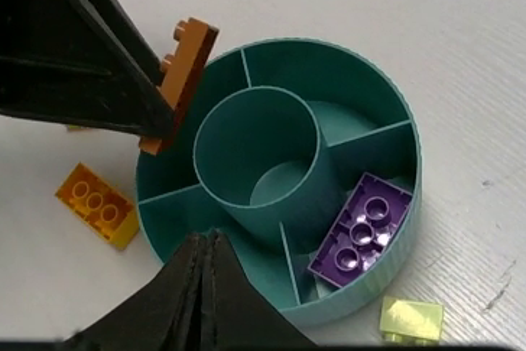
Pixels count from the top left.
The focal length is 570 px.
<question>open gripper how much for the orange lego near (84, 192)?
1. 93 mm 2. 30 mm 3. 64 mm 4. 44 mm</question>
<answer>2. 30 mm</answer>
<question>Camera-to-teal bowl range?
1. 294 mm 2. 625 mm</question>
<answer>1. 294 mm</answer>
